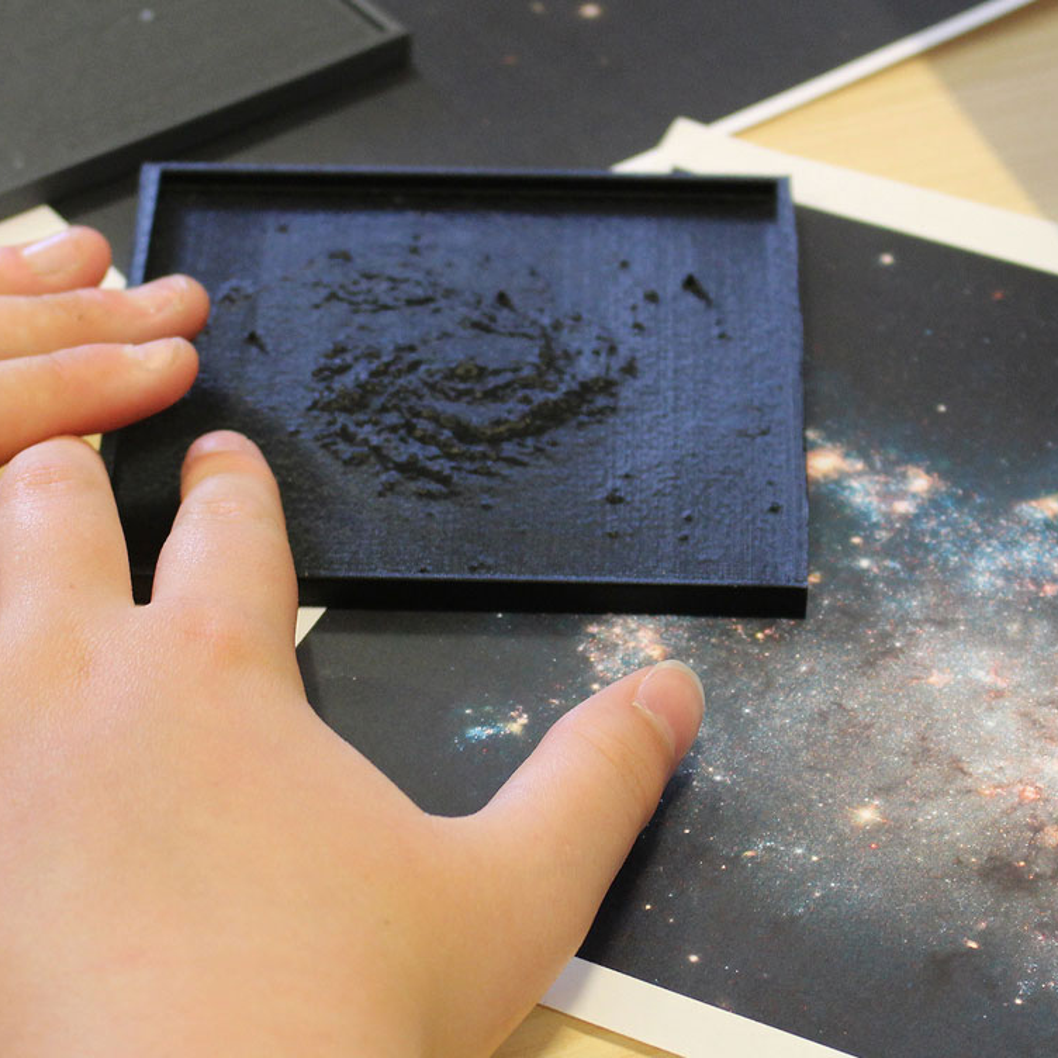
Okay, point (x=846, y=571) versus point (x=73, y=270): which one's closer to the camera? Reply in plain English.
Point (x=846, y=571) sits closer.
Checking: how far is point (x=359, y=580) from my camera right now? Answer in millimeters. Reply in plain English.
310 millimetres, roughly.
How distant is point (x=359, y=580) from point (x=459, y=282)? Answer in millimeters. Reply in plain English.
That's roughly 73 millimetres.
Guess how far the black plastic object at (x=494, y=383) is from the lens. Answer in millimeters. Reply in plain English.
I'd say 337 millimetres.
